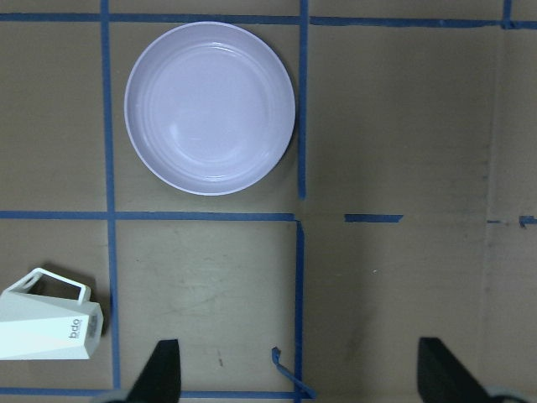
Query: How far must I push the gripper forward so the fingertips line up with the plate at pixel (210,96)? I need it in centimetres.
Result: Looks like 33.0 cm.
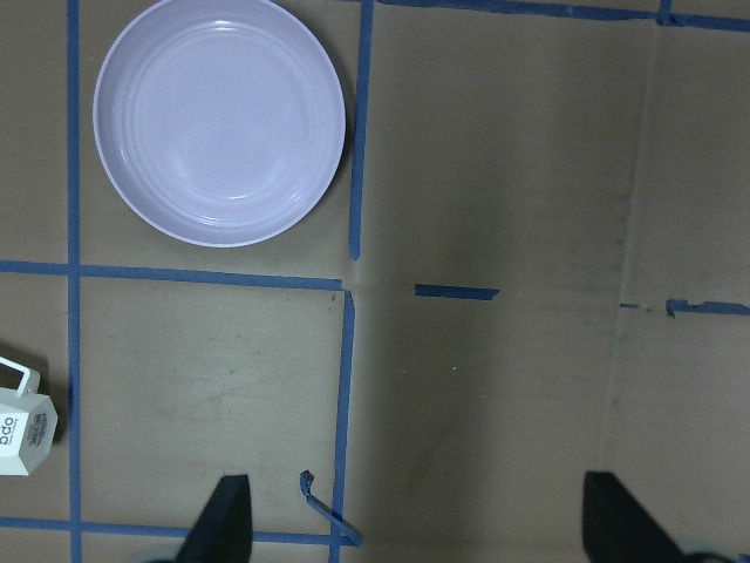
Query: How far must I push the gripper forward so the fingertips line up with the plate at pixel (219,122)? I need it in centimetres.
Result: Looks like 30.8 cm.
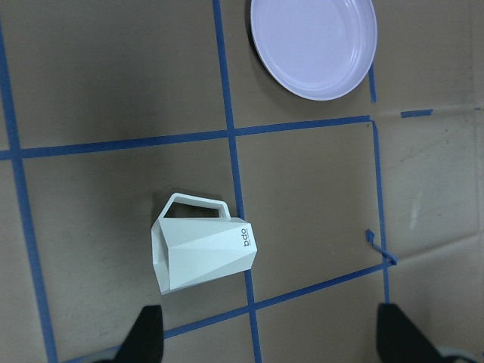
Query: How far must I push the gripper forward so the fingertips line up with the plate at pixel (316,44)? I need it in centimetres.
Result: Looks like 35.3 cm.
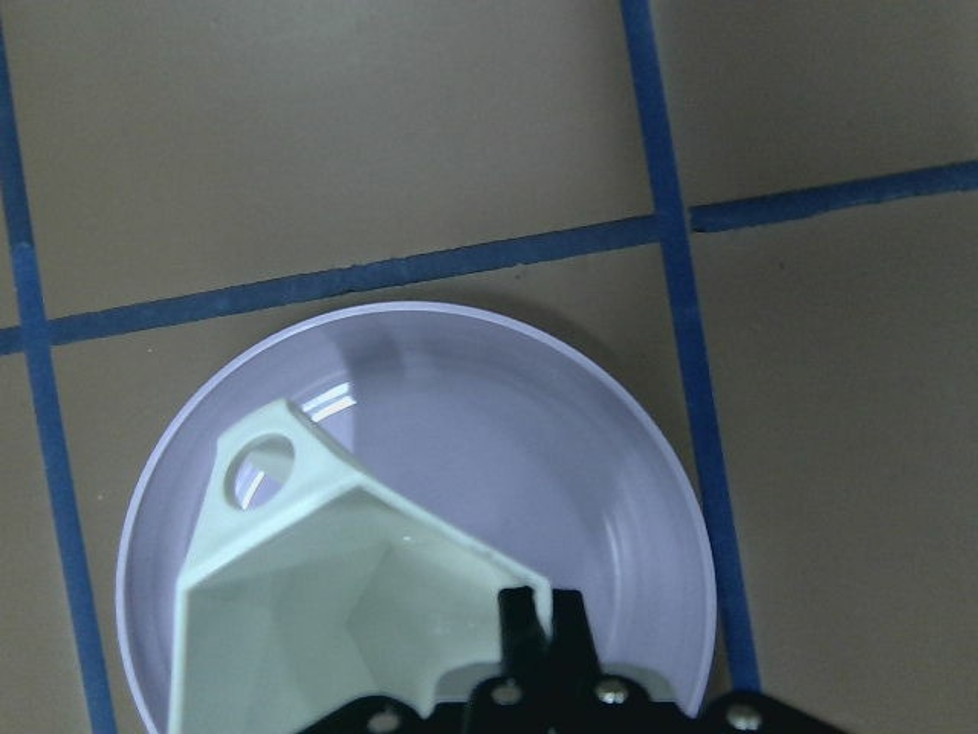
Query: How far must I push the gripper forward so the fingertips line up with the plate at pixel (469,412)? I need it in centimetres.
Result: Looks like 9.6 cm.
